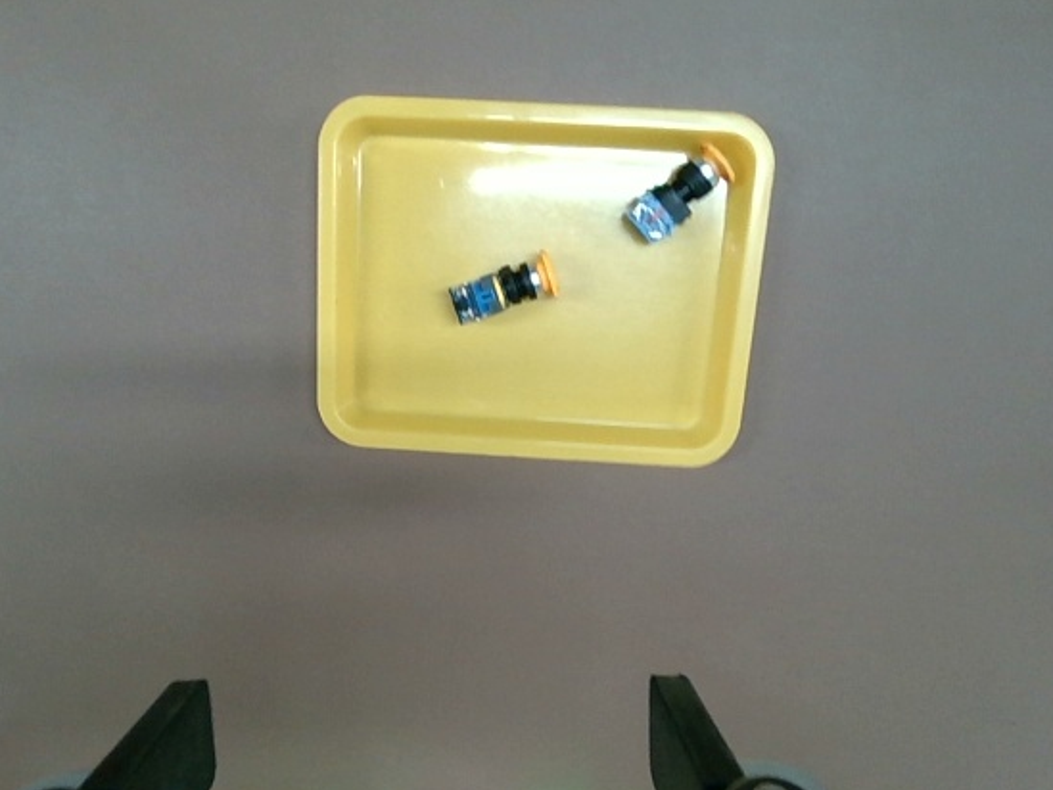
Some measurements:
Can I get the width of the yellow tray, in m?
0.334 m
